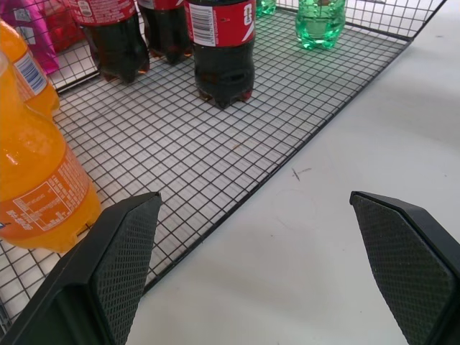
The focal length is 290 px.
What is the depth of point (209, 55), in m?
0.25
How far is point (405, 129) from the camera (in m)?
0.26
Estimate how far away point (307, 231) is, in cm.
19.4
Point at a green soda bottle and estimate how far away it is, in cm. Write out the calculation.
Pixel: (320, 19)
Opposite edges: (295, 24), (343, 24)
Size in pixels = 343 − 295 = 48 px
True size ≈ 5.7 cm
Depth = focal length × true size ÷ size in pixels = 290 × 5.7 ÷ 48 = 34.4 cm
